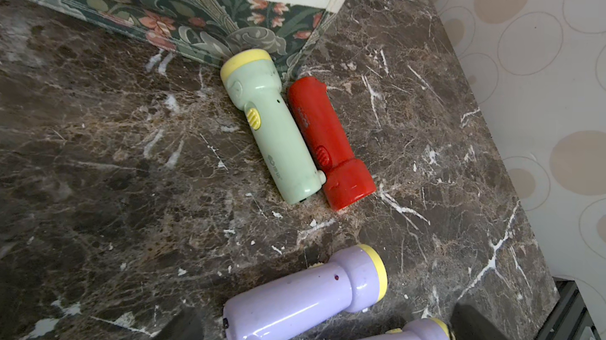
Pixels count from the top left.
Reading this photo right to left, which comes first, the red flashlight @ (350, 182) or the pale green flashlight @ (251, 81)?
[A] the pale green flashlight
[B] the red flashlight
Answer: [B] the red flashlight
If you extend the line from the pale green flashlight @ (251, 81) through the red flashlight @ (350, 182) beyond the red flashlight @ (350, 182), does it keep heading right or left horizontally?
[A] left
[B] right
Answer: [B] right
